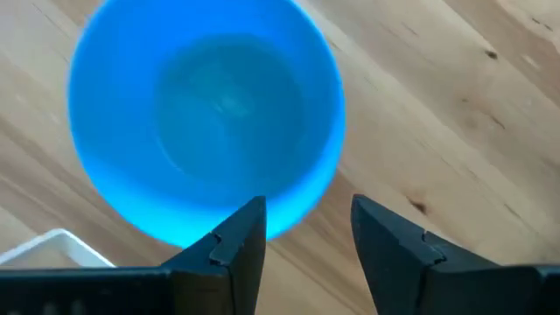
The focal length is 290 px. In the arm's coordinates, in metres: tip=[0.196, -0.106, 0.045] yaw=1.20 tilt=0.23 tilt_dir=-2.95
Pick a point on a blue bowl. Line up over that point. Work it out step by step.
Blue bowl: pixel (206, 99)
Going straight down, the gripper lands at: (313, 194)
Offset right in the image ≈ -0.063 m
Offset up in the image ≈ 0.043 m
Image right, in the arm's axes = (cos(yaw), sin(yaw)) = (cos(1.20), sin(1.20)) = (0.362, 0.932)
Image up, in the arm's axes = (-sin(yaw), cos(yaw)) = (-0.932, 0.362)
Move = offset right × image right + offset up × image up = -0.063 × (0.362, 0.932) + 0.043 × (-0.932, 0.362) = (-0.063, -0.043) m
Goal = tip + move = (0.196, -0.106) + (-0.063, -0.043) = (0.133, -0.149) m
Distance to move = √((-0.063)² + (-0.043)²) = 0.076 m
Lined up to begin with (within 0.02 m)? 0.076 ≥ 0.02, so no
